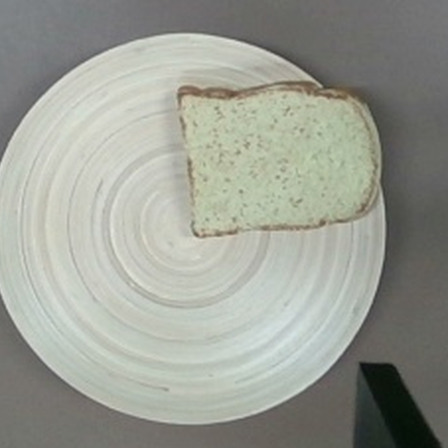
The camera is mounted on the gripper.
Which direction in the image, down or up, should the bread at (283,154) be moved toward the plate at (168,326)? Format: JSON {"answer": "down"}
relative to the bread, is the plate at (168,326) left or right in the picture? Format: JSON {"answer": "left"}
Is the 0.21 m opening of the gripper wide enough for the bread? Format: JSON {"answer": true}
